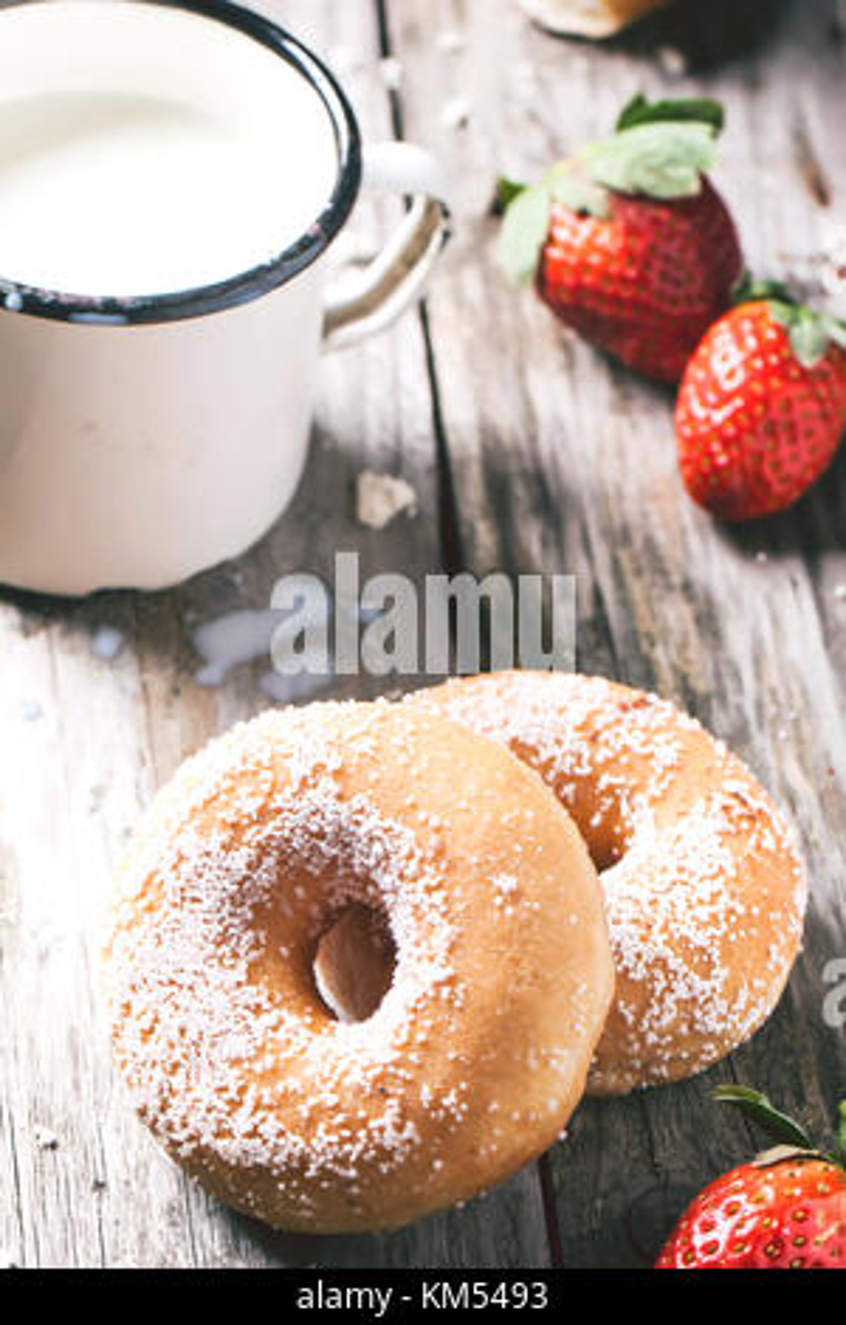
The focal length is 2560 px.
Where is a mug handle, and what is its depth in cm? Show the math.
Pixel: (399, 252)
Opposite edges: (345, 348), (424, 150)
Size in pixels = √((424 − 345)² + (348 − 150)²) = 213 px
Real size ≈ 3.9 cm
Depth = focal length × real size ÷ size in pixels = 2560 × 3.9 ÷ 213 = 46.9 cm
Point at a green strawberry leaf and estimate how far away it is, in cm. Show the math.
Pixel: (655, 159)
Opposite edges: (587, 164), (714, 153)
Size in pixels = √((714 − 587)² + (164 − 153)²) = 127 px
Real size ≈ 2.4 cm
Depth = focal length × real size ÷ size in pixels = 2560 × 2.4 ÷ 127 = 48.4 cm
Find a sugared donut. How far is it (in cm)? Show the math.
Pixel: (446, 988)
Opposite edges: (322, 1230), (390, 706)
Size in pixels = √((390 − 322)² + (1230 − 706)²) = 528 px
Real size ≈ 8.1 cm
Depth = focal length × real size ÷ size in pixels = 2560 × 8.1 ÷ 528 = 39.3 cm
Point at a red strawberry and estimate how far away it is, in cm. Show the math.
Pixel: (633, 238)
Opposite edges: (618, 356), (650, 105)
Size in pixels = √((650 − 618)² + (356 − 105)²) = 253 px
Real size ≈ 4.8 cm
Depth = focal length × real size ÷ size in pixels = 2560 × 4.8 ÷ 253 = 48.6 cm
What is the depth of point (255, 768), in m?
0.40
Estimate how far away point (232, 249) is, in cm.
42.8
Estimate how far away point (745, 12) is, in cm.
56.3
